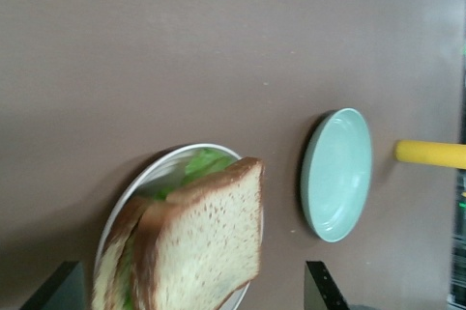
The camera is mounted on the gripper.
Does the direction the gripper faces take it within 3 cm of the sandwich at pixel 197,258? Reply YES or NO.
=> NO.
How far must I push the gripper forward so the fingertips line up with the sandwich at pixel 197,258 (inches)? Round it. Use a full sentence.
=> In the pointing direction, the distance still to close between the jaws and the sandwich at pixel 197,258 is 4 in.
